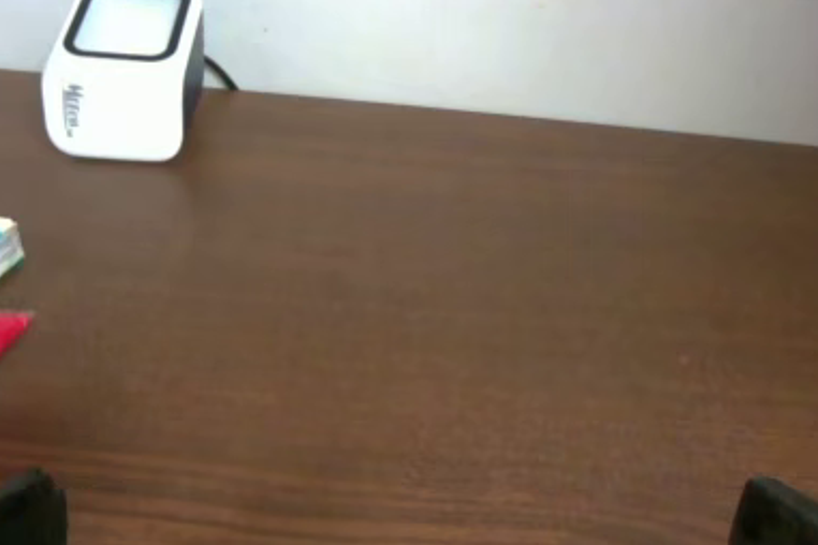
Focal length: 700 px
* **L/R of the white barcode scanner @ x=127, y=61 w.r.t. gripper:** left
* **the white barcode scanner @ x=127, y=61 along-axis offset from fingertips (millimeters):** 395
